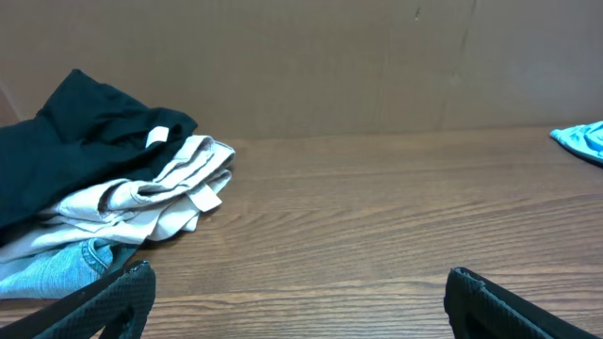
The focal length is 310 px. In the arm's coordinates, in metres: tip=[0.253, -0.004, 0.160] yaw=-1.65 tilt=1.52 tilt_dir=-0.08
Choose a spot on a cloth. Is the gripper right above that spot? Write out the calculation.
Cloth: at (49, 274)
Going straight down, the gripper lands: below the image
Offset right in the image ≈ -0.224 m
Offset up in the image ≈ 0.124 m
Image right, in the arm's axes = (cos(yaw), sin(yaw)) = (cos(-1.65), sin(-1.65)) = (-0.079, -0.997)
Image up, in the arm's axes = (-sin(yaw), cos(yaw)) = (0.997, -0.079)
Move = offset right × image right + offset up × image up = -0.224 × (-0.079, -0.997) + 0.124 × (0.997, -0.079) = (0.141, 0.214) m
Goal = tip + move = (0.253, -0.004) + (0.141, 0.214) = (0.394, 0.210) m
Length of the move = √(0.141² + 0.214²) = 0.256 m
Lined up (within 0.02 m)? 0.256 ≥ 0.02, so no
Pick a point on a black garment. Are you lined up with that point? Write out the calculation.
Black garment: at (73, 149)
Going straight down, the gripper lands: below the image
Offset right in the image ≈ -0.251 m
Offset up in the image ≈ 0.236 m
Image right, in the arm's axes = (cos(yaw), sin(yaw)) = (cos(-1.65), sin(-1.65)) = (-0.079, -0.997)
Image up, in the arm's axes = (-sin(yaw), cos(yaw)) = (0.997, -0.079)
Move = offset right × image right + offset up × image up = -0.251 × (-0.079, -0.997) + 0.236 × (0.997, -0.079) = (0.255, 0.232) m
Goal = tip + move = (0.253, -0.004) + (0.255, 0.232) = (0.508, 0.228) m
Length of the move = √(0.255² + 0.232²) = 0.345 m
Lined up (within 0.02 m)? 0.345 ≥ 0.02, so no
